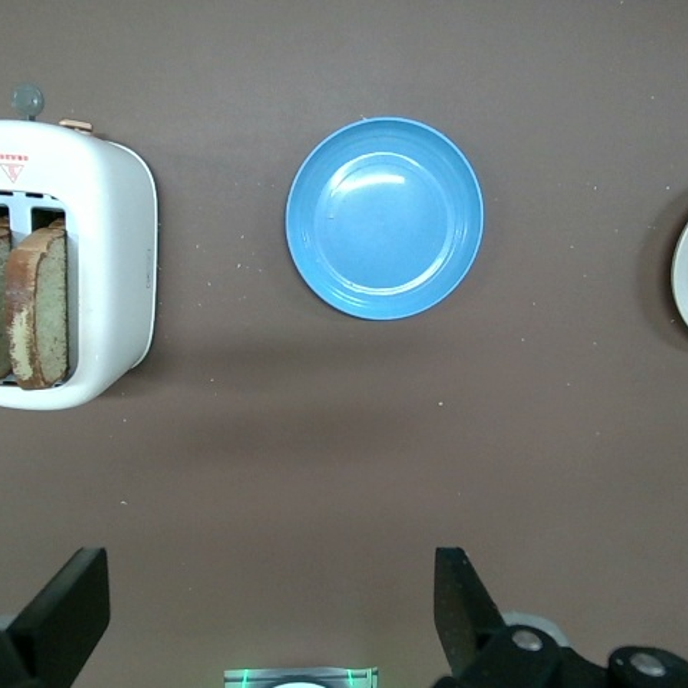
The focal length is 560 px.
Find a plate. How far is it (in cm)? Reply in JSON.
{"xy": [384, 199], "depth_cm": 56.5}
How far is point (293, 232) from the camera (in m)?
0.56
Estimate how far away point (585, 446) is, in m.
0.65
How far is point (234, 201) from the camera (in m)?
0.57
